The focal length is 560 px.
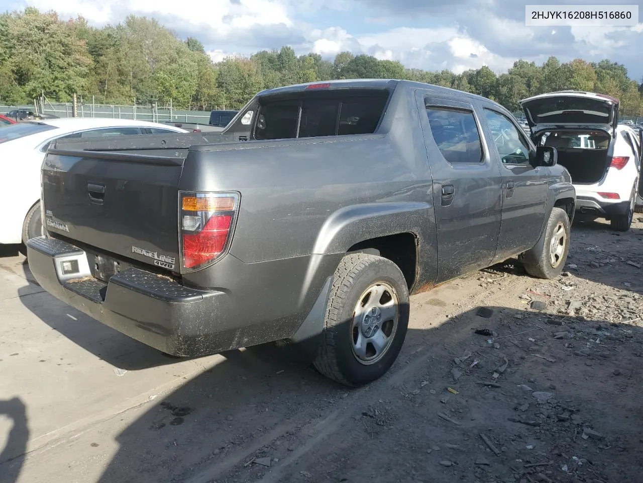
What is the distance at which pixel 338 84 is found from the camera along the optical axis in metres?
4.49

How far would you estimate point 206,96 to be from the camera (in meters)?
66.6

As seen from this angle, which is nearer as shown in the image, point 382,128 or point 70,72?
point 382,128

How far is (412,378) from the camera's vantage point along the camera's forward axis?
13.0 feet

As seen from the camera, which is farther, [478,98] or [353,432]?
[478,98]

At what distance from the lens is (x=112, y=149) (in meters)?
4.13

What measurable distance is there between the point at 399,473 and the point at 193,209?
5.61 feet

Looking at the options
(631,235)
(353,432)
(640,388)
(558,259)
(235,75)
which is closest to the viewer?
(353,432)

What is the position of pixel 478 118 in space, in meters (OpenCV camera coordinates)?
(1.35, -1.05, 4.83)

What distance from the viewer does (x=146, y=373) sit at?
3.99 metres

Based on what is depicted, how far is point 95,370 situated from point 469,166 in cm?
320

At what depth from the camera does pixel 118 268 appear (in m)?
3.36

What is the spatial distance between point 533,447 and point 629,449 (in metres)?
0.55

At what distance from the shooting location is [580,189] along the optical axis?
930cm

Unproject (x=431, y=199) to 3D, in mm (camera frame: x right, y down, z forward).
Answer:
(776, -296, 3984)

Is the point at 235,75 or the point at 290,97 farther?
the point at 235,75

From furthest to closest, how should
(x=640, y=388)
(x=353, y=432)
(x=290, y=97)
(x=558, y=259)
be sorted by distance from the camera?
(x=558, y=259) > (x=290, y=97) > (x=640, y=388) > (x=353, y=432)

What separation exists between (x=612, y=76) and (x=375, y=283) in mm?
70650

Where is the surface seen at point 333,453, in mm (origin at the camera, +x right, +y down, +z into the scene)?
(64, 1152, 3074)

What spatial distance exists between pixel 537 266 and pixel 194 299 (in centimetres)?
451

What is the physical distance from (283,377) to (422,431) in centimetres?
110

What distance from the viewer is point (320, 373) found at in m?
3.67

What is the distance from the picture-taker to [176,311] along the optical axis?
2799 millimetres
